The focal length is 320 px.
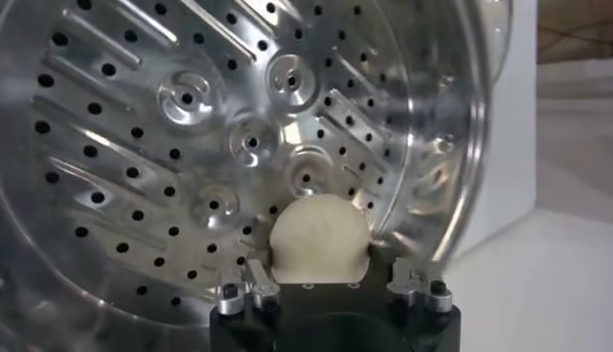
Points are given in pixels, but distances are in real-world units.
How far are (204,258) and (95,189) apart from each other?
8.2cm

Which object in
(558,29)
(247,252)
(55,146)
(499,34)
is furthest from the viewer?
(558,29)

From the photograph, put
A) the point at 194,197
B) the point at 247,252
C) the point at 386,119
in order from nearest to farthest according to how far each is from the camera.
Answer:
the point at 194,197 < the point at 247,252 < the point at 386,119

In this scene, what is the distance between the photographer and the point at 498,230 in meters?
0.619

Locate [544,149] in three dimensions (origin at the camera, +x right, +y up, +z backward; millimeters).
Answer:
(687, 94, -910)

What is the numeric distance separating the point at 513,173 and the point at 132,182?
0.648 meters

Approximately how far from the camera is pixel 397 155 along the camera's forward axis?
280mm

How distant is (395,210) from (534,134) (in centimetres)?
50.4

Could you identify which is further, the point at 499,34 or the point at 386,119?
the point at 499,34

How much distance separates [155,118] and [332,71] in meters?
0.129

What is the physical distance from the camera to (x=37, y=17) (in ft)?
0.516

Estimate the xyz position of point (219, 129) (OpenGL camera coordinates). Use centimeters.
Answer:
(-5.9, 3.5, -21.0)

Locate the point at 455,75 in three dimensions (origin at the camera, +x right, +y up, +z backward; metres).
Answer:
(0.104, 0.076, -0.222)

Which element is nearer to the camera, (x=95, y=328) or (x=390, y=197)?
(x=95, y=328)

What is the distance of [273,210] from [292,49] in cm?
11.8

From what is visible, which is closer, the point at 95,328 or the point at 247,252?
the point at 95,328

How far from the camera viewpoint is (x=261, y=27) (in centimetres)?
20.8

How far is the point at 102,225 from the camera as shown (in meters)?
0.191

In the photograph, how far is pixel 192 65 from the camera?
0.194m

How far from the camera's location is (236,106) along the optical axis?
0.693ft

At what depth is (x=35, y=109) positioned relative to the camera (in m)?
0.165

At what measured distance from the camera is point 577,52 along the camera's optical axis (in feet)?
3.570

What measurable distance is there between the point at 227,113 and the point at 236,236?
0.088 m
